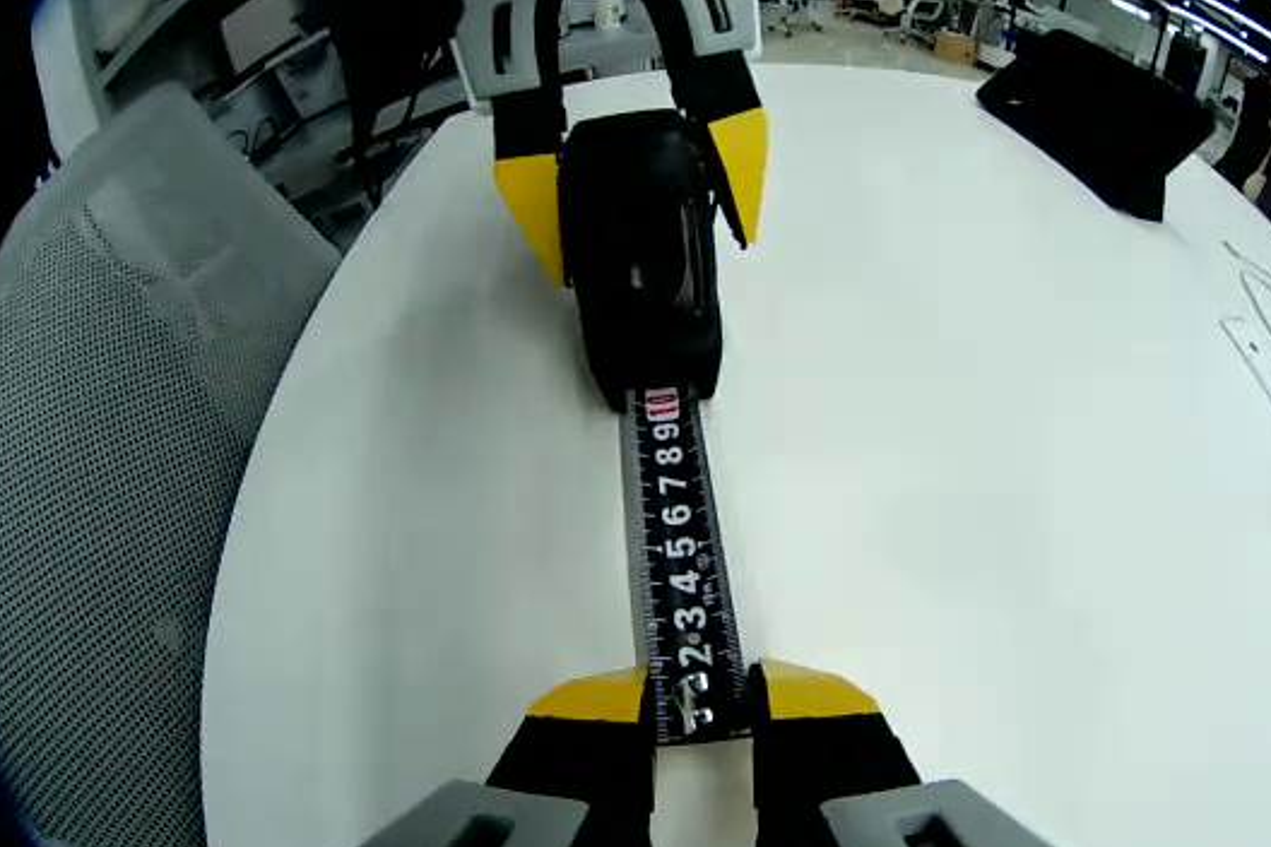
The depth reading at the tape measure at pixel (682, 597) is thirteen centimetres.
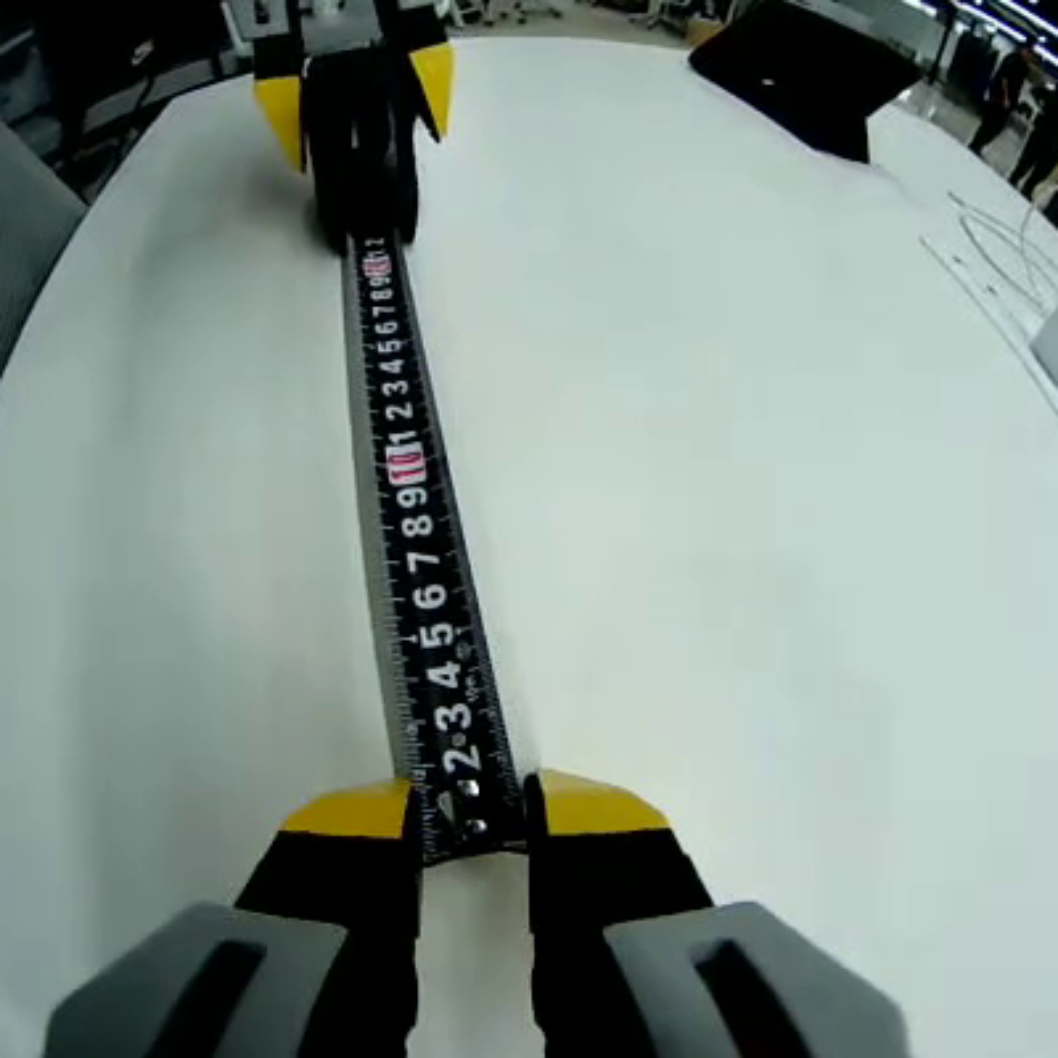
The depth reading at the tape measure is thirteen centimetres.
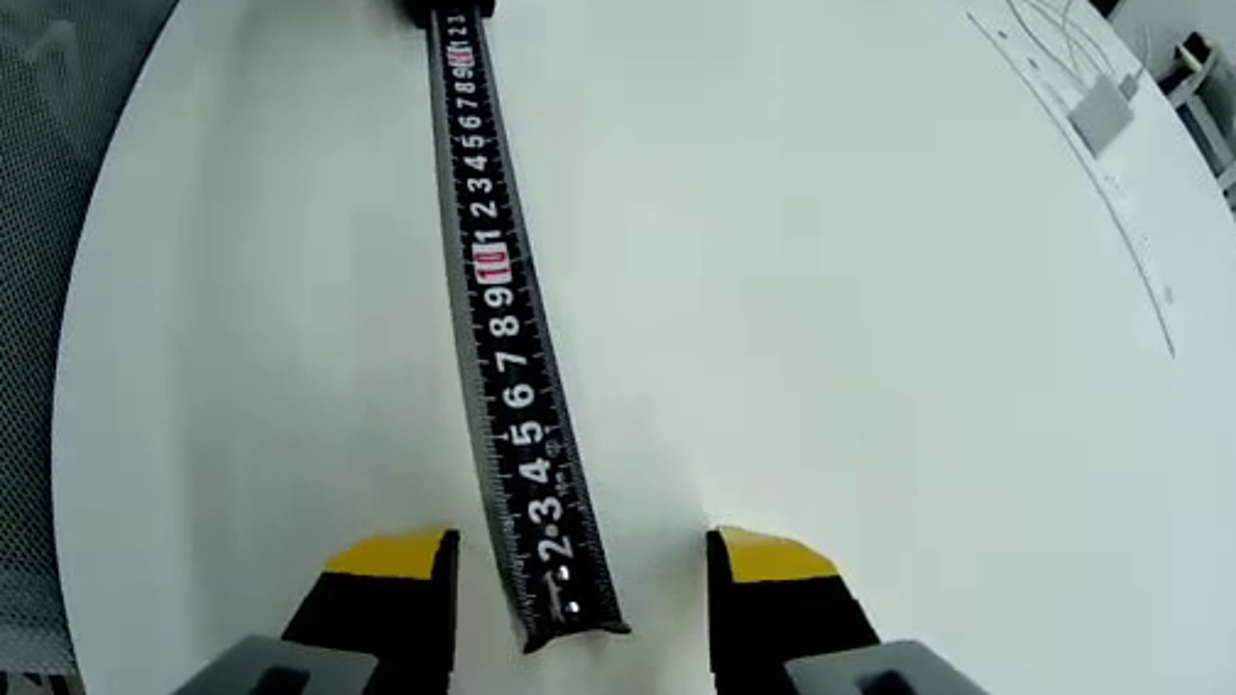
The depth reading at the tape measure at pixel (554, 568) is eleven centimetres.
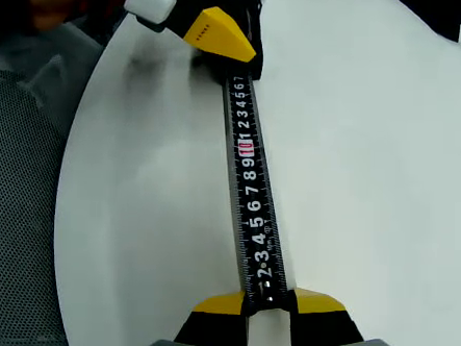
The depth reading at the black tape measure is twelve centimetres.
